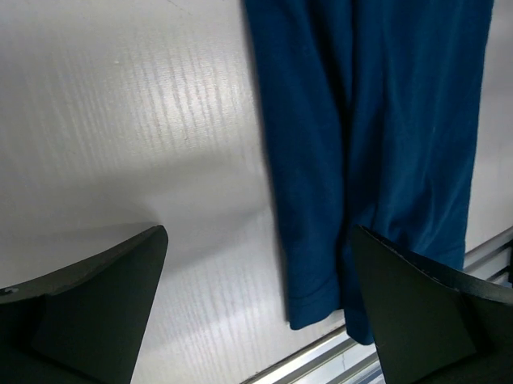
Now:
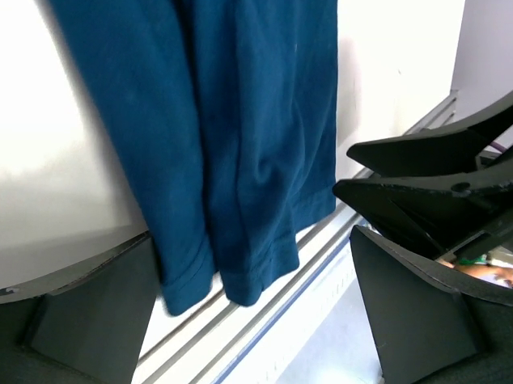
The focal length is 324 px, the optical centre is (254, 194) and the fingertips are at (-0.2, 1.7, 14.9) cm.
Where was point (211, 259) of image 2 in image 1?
[336, 296]
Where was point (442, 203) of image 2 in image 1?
out of view
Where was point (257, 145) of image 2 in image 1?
[390, 212]
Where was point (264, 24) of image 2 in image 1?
[406, 118]
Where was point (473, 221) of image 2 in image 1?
out of view
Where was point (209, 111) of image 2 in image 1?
[354, 182]
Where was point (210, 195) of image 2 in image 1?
[344, 245]
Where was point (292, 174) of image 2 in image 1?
[419, 236]
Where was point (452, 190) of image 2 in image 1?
out of view
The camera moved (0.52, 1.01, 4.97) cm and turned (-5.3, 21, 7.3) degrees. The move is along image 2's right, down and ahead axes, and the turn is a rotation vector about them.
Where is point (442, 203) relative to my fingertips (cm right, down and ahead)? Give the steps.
In image 1: out of view, so can't triangulate
Estimated depth ≈ 19.3 cm
Right of the camera ≈ 11.4 cm
Down from the camera ≈ 0.5 cm
Offset = (right, down, depth) − fingertips = (11.4, 0.5, 19.3) − (-0.2, 1.7, 14.9) = (11.6, -1.2, 4.4) cm
Is that point where the fingertips would close? no
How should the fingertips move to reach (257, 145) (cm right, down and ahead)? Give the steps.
In image 1: (390, 212)
Lens distortion: small
With the camera's turn undone = (390, 212) rotated by (5.3, -21, -7.3) degrees = (264, 173)
Parallax in y = 173 − 145 = 28 px
Pixels from centre = 173 − 194 = -21 px
Depth = (focal length × move down − pixels from centre × move ahead) ÷ parallax = (324 × 1.01 − (-21) × 4.97) ÷ 28 = (327.24 − (-104.37)) ÷ 28 = 431.61 ÷ 28 = 15.4 cm
Right of the camera = (x − centre x) × depth ÷ focal length = (257 − 254) × 15.4 ÷ 324 = 0.1 cm
Down from the camera = (y − centre y) × depth ÷ focal length = (145 − 194) × 15.4 ÷ 324 = -2.3 cm
Offset = (right, down, depth) − fingertips = (0.1, -2.3, 15.4) − (-0.2, 1.7, 14.9) = (0.3, -4.0, 0.5) cm
Is that point where the fingertips would close? no
